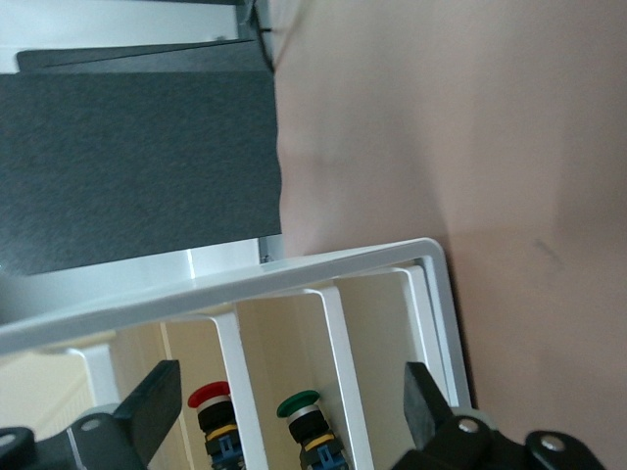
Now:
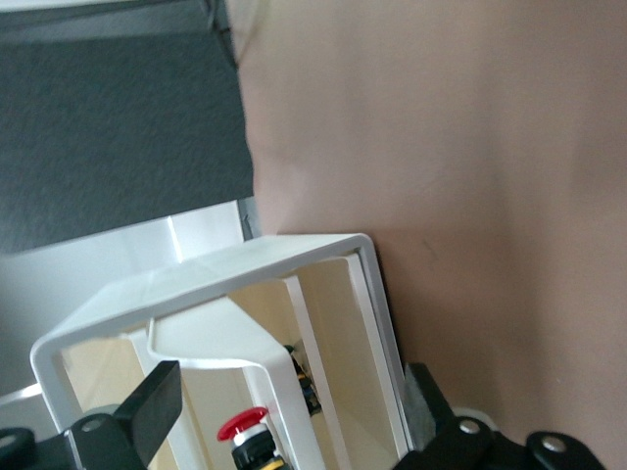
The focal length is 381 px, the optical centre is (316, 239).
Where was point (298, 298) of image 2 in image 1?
[338, 320]
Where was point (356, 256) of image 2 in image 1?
[418, 268]
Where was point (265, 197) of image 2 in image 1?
[294, 215]
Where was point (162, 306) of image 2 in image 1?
[148, 312]
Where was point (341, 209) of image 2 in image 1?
[394, 214]
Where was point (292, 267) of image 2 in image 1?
[332, 275]
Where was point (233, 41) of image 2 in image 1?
[272, 43]
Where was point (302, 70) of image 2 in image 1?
[354, 46]
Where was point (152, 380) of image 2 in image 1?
on the gripper
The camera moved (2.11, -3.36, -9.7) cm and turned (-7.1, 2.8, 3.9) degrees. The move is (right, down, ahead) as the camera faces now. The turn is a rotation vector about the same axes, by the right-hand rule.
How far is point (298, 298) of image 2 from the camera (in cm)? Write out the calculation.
In image 1: (338, 320)
Lens distortion: small
Corrected for the turn = (338, 320) rotated by (7.1, -2.8, -3.9) degrees = (323, 271)
Shift in y = 271 - 298 = -27 px
Pixels from centre = 271 - 239 = 32 px
Depth = (focal length · move down - pixels from centre · move ahead) / shift = (381 · (-3.36) - 32 · (-9.7)) / (-27) = (-1280.16 - (-310.4)) / (-27) = -969.76 / (-27) = 35.9 cm
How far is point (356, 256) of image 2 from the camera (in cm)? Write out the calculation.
In image 1: (418, 268)
Lens distortion: small
Corrected for the turn = (418, 268) rotated by (7.1, -2.8, -3.9) degrees = (398, 214)
Shift in x = 398 - 356 = 42 px
Pixels from centre = 398 - 316 = 82 px
Depth = (focal length · move right - pixels from centre · move ahead) / shift = (381 · 2.11 - 82 · (-9.7)) / 42 = (803.91 - (-795.4)) / 42 = 1599.31 / 42 = 38.1 cm
